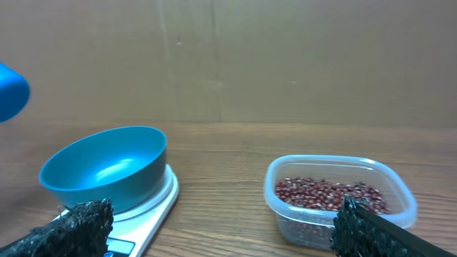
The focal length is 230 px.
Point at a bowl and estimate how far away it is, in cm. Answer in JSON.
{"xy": [108, 166], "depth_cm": 39.7}
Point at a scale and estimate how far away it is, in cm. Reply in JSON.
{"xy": [137, 223], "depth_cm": 31.2}
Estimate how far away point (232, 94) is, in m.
0.62
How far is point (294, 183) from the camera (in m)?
0.32
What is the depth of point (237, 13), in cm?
54.2
